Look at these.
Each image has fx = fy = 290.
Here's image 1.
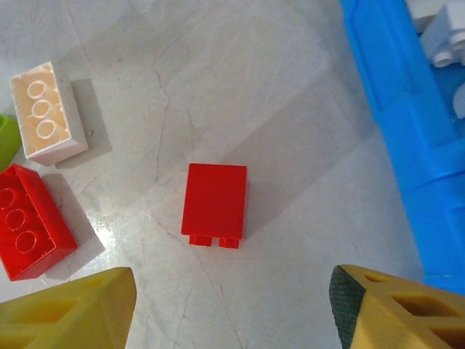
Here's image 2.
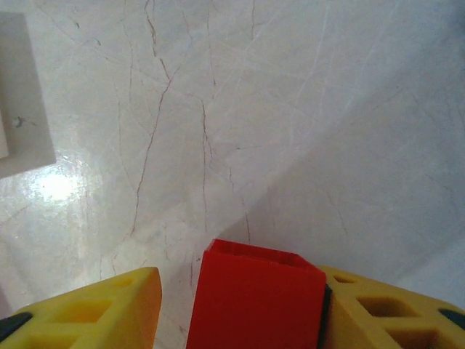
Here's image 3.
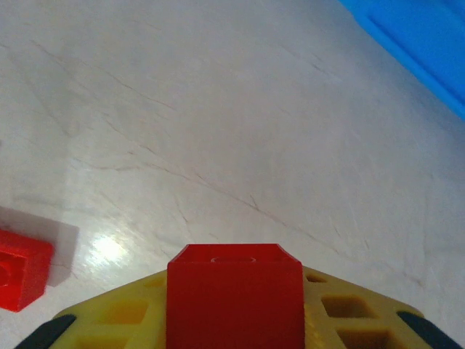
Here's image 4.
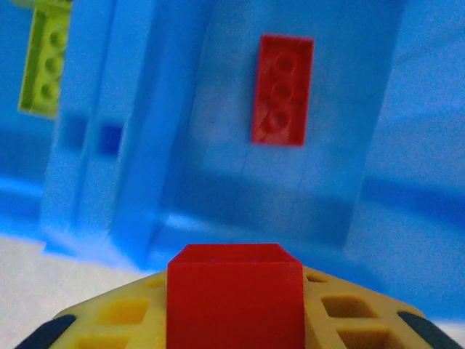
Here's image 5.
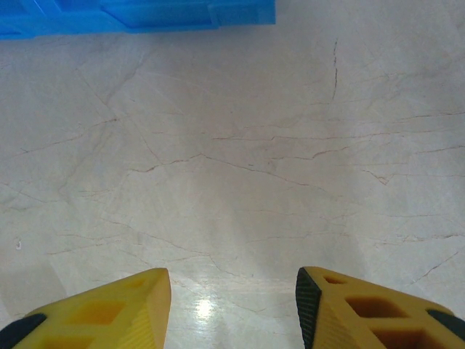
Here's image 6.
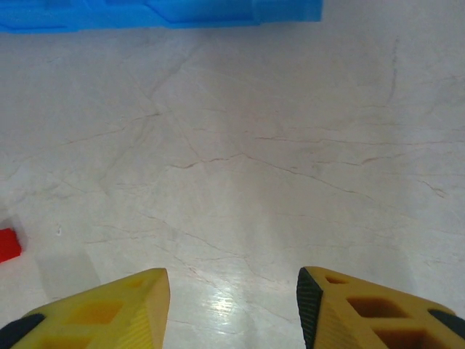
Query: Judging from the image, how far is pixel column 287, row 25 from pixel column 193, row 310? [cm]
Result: I get 24.8 centimeters.
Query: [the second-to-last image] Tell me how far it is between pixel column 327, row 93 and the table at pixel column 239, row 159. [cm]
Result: ~8.5 centimeters
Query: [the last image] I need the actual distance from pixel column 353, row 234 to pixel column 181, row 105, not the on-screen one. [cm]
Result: ~17.2 centimeters
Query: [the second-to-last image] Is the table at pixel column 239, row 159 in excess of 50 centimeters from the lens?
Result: No
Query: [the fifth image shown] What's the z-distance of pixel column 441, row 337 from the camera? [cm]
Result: It's roughly 5.3 centimeters from the lens.
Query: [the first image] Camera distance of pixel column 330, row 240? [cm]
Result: Somewhere near 16.6 centimeters.
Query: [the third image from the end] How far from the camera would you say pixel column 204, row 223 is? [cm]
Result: About 19.8 centimeters from the camera.
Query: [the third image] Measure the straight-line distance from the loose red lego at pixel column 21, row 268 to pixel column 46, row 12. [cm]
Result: My estimate is 13.8 centimeters.
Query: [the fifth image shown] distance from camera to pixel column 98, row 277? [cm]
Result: Close to 26.4 centimeters.
